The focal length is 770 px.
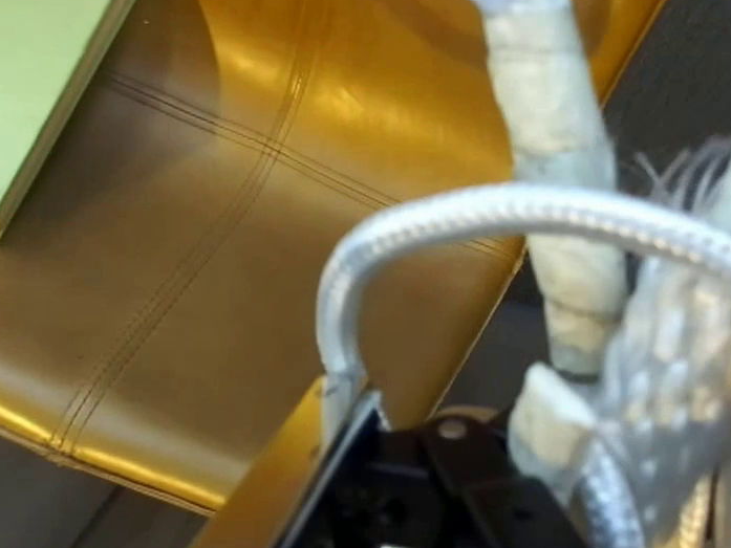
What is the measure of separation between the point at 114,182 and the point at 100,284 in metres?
0.081

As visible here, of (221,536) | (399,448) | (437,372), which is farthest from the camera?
(437,372)

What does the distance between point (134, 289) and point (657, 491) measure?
0.425 meters

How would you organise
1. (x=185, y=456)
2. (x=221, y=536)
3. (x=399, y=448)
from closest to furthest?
(x=221, y=536)
(x=399, y=448)
(x=185, y=456)

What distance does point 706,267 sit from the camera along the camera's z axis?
11.1 cm

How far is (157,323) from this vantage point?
49.2 centimetres

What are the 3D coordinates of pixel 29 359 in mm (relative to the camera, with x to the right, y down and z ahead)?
(-188, 49, 458)

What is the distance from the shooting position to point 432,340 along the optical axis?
0.529m

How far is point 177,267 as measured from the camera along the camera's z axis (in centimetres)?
51.9

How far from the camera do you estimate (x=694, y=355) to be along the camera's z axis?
0.387 ft

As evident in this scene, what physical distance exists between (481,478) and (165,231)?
450 millimetres

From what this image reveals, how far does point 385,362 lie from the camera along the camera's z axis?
0.513 m

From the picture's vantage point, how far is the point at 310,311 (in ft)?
1.712

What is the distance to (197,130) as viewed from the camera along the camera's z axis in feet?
1.912

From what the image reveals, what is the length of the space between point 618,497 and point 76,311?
422mm

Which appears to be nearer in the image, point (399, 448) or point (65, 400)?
point (399, 448)

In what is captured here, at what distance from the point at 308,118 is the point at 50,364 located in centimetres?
25.1

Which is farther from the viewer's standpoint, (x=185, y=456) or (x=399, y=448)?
(x=185, y=456)

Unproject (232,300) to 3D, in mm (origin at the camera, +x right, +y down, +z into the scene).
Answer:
(-86, 18, 516)

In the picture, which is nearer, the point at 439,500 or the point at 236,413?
the point at 439,500

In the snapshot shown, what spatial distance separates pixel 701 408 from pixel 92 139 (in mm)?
506

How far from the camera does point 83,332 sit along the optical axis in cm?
47.5

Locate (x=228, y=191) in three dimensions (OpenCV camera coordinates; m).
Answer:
(-0.096, -0.058, 0.564)
